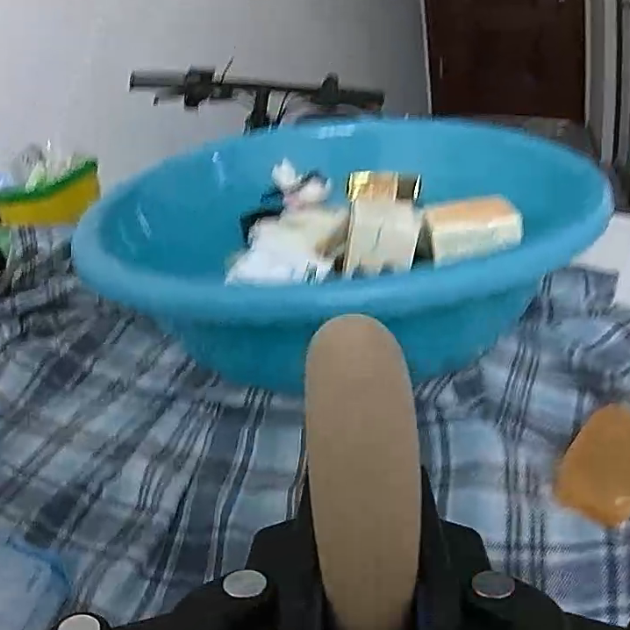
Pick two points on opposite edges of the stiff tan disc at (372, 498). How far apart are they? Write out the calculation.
True size ≈ 1.7 cm
Endpoints: (309, 504), (422, 495)
Size in pixels = √((422 - 309)² + (504 - 495)²) = 113 px
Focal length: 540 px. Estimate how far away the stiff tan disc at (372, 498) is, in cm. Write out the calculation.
Distance from the camera = focal length × true size / size in pixels = 540 × 1.7 / 113 = 8.1 cm
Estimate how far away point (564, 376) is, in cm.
30.4
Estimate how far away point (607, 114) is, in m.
2.81
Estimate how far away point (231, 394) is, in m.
0.32
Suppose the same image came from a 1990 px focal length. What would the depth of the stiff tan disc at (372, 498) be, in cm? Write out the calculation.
Distance from the camera = focal length × true size / size in pixels = 1990 × 1.7 / 113 = 29.9 cm
